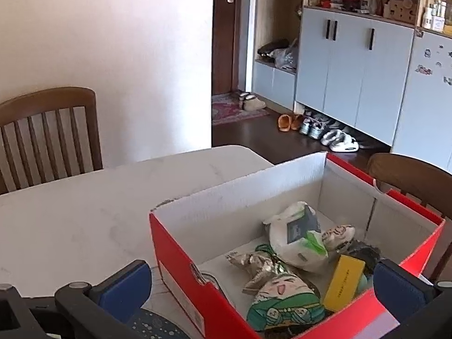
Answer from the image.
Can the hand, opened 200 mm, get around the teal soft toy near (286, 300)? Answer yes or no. Yes
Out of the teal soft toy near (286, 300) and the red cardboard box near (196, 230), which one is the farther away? That would be the red cardboard box.
